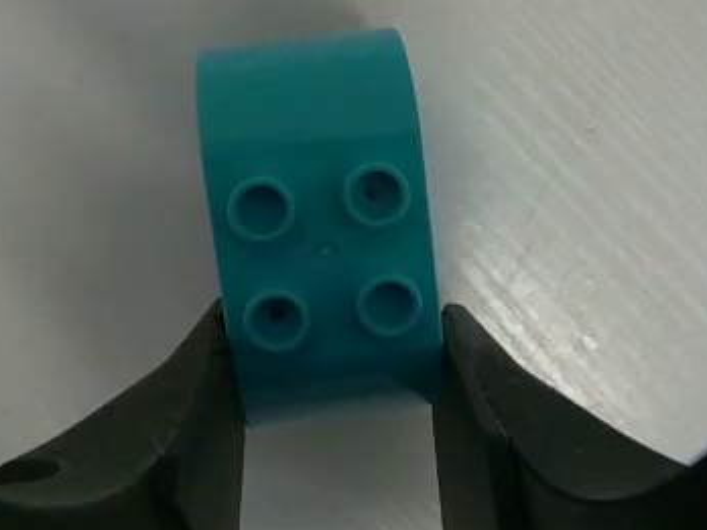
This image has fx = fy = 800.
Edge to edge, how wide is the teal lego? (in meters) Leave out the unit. 0.031
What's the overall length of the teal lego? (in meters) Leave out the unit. 0.056
